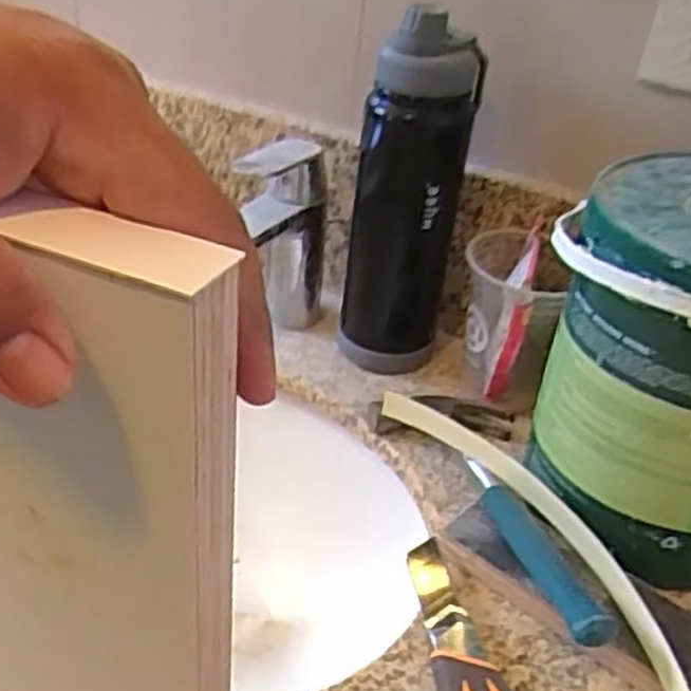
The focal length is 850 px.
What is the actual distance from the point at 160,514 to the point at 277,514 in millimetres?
557

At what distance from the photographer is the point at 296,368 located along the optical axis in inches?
28.08

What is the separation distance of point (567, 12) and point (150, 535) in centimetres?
54.4

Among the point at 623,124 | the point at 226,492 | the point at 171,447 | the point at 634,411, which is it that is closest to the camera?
the point at 171,447

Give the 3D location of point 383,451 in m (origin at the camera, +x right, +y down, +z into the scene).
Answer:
(0.027, 0.080, 0.640)

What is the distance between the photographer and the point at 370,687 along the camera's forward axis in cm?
46.3

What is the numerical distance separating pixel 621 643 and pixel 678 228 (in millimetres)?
233

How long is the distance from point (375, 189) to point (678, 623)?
38.7cm

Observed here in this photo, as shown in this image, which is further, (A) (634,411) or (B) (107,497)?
(A) (634,411)

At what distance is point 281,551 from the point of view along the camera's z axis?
29.90 inches

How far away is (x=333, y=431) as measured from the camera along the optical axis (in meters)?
0.741

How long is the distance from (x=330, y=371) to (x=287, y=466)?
4.11 inches

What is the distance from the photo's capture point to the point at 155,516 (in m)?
0.214

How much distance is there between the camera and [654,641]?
472 millimetres

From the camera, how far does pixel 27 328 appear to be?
0.177 metres

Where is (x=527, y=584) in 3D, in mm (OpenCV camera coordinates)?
(109, 146, 517)

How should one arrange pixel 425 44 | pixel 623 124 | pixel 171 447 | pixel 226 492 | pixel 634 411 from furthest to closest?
pixel 623 124, pixel 425 44, pixel 634 411, pixel 226 492, pixel 171 447

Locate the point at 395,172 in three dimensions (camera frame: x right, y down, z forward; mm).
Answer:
(38, -134, 681)

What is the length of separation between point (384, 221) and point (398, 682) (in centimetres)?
37.2

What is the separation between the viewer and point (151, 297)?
178mm

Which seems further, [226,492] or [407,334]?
[407,334]

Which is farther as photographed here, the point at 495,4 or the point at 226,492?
the point at 495,4

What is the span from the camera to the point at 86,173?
0.625 ft
